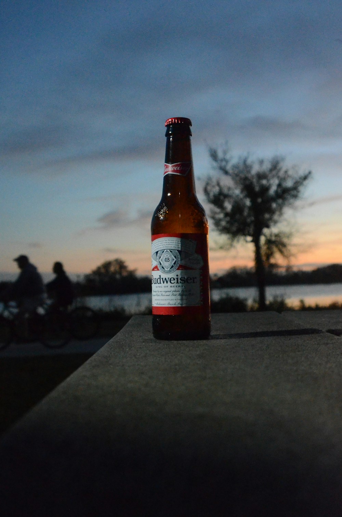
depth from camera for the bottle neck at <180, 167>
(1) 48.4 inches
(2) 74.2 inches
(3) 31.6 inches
3
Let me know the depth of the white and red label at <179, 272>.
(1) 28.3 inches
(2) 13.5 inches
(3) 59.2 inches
1
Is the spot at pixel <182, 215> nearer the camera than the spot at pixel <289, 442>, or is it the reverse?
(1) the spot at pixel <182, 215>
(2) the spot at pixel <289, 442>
2
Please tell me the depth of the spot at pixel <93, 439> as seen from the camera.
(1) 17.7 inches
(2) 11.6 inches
1
